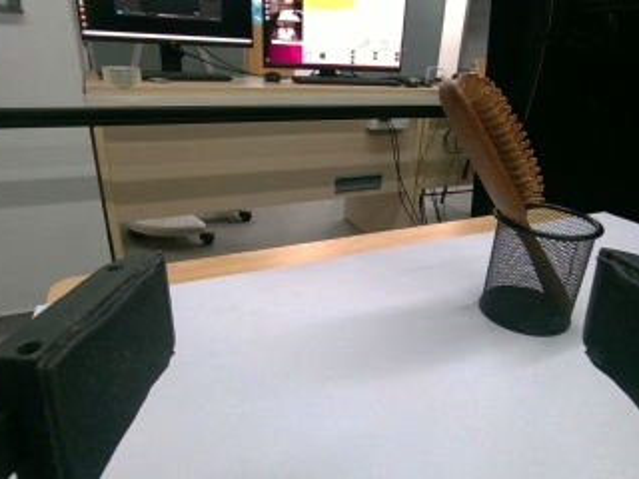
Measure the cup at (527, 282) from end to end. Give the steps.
Real size: about 12.4 cm
Endpoints: (512, 330), (553, 207)
Size in pixels = sqrt((553 - 512)^2 + (330 - 207)^2) = 130 px
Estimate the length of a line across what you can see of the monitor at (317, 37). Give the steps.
Real size: about 59.5 cm
Endpoints: (264, 37), (402, 37)
Size in pixels = 402 - 264 = 138 px
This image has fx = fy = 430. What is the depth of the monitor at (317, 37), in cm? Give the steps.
Depth = focal length * real size / size in pixels = 430 * 59.5 / 138 = 185.4 cm
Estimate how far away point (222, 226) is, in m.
2.24
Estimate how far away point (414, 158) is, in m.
1.78
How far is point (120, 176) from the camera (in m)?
1.35
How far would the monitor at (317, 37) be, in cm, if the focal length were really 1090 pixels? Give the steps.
Depth = focal length * real size / size in pixels = 1090 * 59.5 / 138 = 470.0 cm
